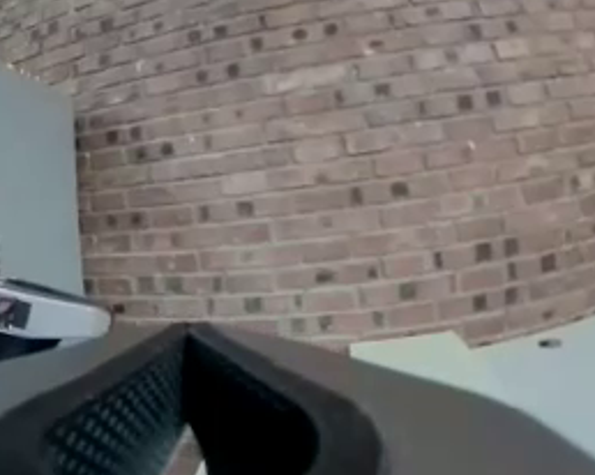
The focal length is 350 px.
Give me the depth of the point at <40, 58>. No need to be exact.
0.77 metres or so.
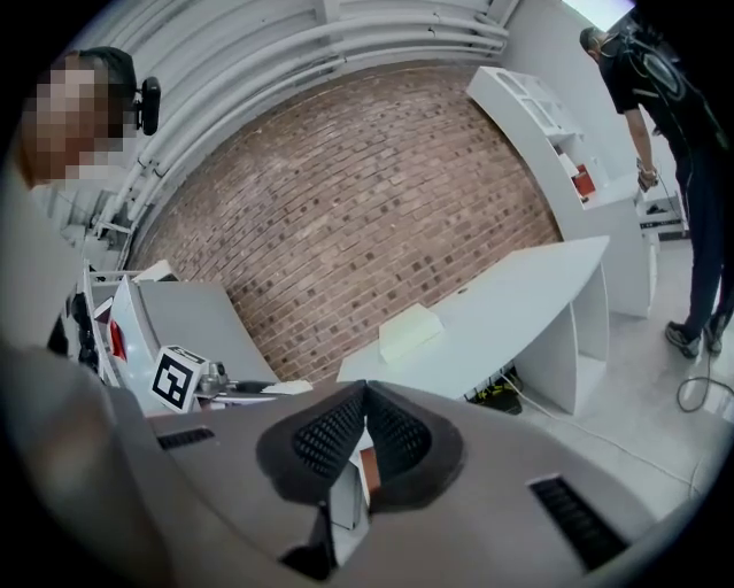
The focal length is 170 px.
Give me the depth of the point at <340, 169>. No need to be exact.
0.84 metres or so.
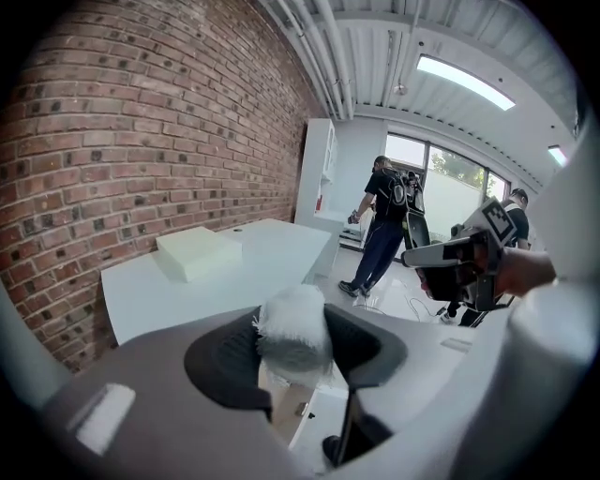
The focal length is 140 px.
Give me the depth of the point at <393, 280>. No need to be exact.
1.90 metres or so.
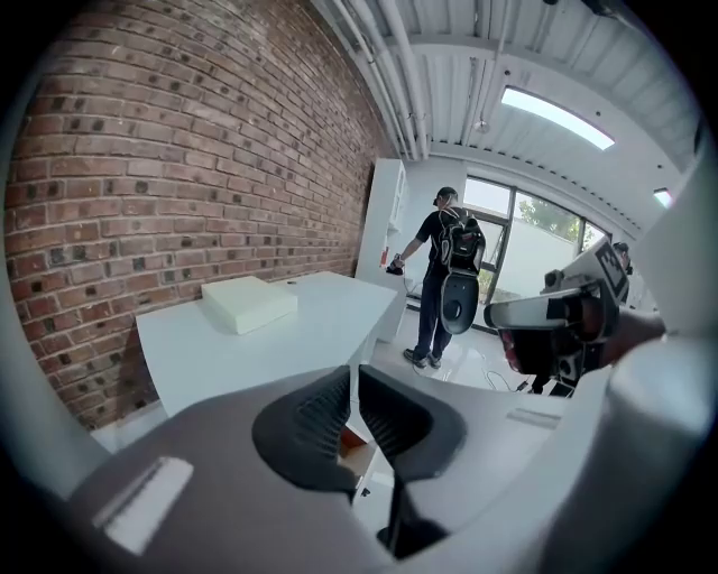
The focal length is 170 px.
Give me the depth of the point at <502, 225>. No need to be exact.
2.42 metres or so.
